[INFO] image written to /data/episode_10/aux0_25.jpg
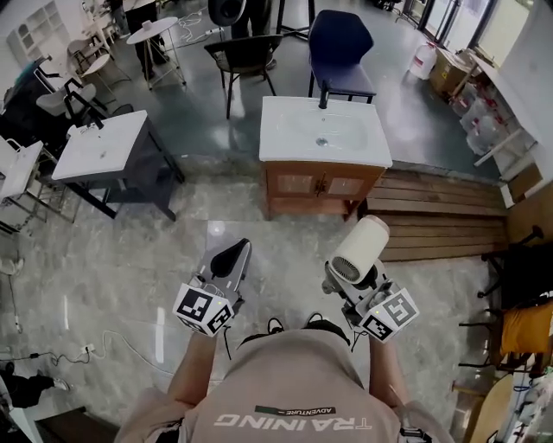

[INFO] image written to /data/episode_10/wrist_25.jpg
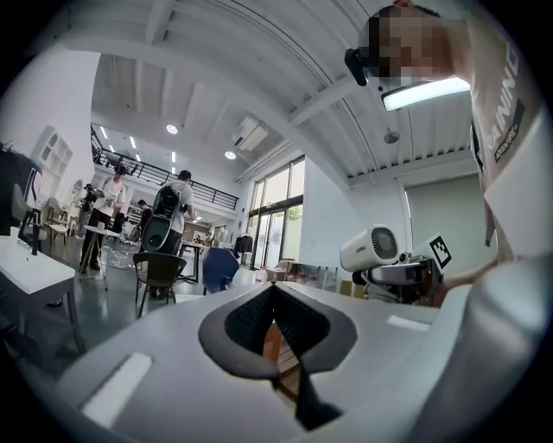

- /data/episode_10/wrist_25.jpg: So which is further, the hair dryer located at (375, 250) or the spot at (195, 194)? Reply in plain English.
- I'd go with the spot at (195, 194).
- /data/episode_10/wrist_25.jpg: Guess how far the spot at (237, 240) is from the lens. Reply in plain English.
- Close to 5.50 metres.
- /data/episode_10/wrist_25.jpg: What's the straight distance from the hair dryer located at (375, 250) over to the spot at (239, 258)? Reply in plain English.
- About 6.20 metres.
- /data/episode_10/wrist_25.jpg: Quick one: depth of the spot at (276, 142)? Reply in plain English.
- 5.39 metres.
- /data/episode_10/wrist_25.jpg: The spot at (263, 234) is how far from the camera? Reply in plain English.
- Maybe 5.24 metres.
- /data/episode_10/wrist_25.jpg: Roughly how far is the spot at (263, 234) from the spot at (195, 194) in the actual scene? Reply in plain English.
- It's about 3.88 metres.
